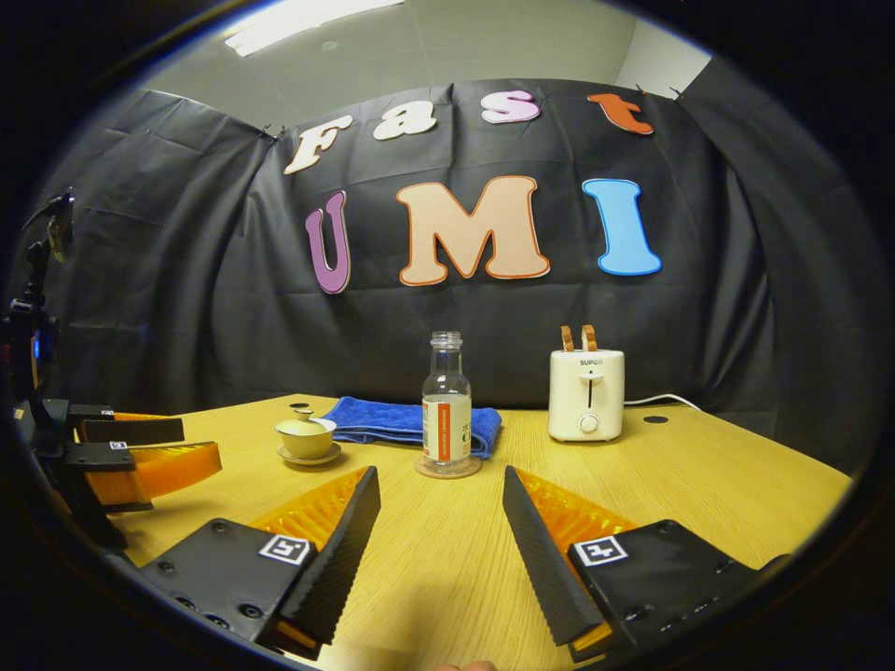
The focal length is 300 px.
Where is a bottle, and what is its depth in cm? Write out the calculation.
Location: (446, 385)
Edge pixels: (422, 403), (471, 403)
Apparent size = 471 - 422 = 49 px
Real size: about 5.9 cm
Depth = focal length * real size / apparent size = 300 * 5.9 / 49 = 36.1 cm
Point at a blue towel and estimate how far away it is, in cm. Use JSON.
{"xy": [371, 420], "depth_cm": 50.6}
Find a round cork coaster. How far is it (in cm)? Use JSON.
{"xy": [471, 469], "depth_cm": 36.4}
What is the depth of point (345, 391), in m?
0.83
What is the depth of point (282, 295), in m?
0.84
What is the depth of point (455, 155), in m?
0.68
